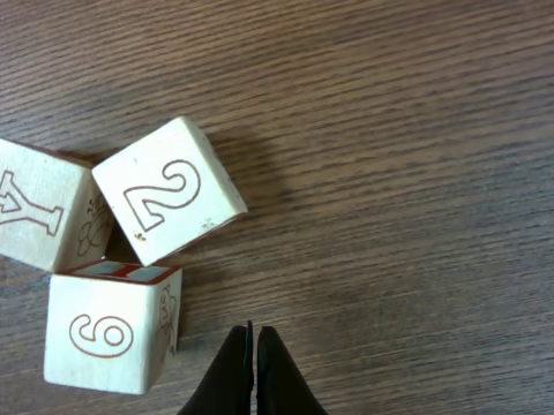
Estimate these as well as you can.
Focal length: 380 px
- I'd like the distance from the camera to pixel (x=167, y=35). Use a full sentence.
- From the viewpoint of this photo, pixel (x=167, y=35) is 0.126 m away.
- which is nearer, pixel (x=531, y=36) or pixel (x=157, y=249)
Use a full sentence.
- Of pixel (x=531, y=36) and pixel (x=157, y=249), nearest the camera position is pixel (x=157, y=249).
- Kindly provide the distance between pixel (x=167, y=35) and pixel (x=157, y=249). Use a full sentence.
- Going straight from pixel (x=167, y=35) to pixel (x=157, y=249) covers 0.077 m.
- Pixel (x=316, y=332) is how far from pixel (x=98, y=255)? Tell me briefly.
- Straight-line distance, pixel (x=98, y=255) to pixel (x=316, y=332): 0.077 m.
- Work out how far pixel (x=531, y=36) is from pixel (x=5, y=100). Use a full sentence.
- Pixel (x=5, y=100) lies at a distance from pixel (x=531, y=36) of about 0.180 m.
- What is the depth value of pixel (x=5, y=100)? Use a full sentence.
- Looking through the camera, pixel (x=5, y=100) is about 0.127 m away.
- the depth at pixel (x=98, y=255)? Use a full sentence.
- Pixel (x=98, y=255) appears at a camera distance of 0.121 m.
